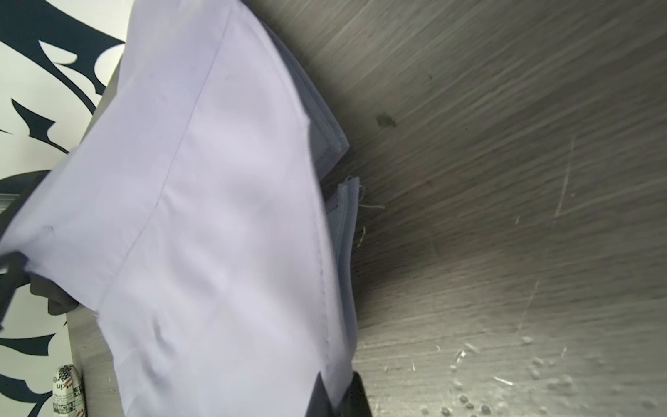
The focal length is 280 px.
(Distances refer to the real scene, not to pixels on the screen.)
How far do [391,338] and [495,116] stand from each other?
0.111m

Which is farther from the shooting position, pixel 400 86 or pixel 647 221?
pixel 400 86

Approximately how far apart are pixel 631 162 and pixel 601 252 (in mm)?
30

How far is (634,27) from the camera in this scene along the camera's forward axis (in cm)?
9.4

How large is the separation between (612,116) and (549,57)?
3.0cm

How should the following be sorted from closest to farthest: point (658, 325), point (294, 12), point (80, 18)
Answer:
point (658, 325) → point (294, 12) → point (80, 18)

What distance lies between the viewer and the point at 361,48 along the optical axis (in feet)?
0.517

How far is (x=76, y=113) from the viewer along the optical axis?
1.620 feet

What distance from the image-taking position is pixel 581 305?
0.324ft

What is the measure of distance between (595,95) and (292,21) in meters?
0.165

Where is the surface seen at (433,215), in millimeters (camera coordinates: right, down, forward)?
(48, 4, 132)

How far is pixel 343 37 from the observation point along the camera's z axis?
16.5cm

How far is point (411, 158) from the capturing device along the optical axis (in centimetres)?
14.0

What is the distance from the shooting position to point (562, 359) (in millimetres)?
102

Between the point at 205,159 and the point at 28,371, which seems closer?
the point at 205,159

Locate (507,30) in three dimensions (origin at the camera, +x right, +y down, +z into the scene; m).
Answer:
(0.071, -0.067, 0.116)

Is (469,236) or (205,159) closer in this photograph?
(469,236)

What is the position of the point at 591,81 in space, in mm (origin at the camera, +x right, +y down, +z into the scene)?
(92, -42, 100)

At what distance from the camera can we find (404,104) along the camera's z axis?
14.2 centimetres

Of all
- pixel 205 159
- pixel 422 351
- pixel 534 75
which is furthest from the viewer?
pixel 205 159

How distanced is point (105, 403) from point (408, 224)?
606mm

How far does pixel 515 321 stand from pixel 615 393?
0.116 ft

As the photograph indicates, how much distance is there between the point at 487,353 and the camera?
117 millimetres
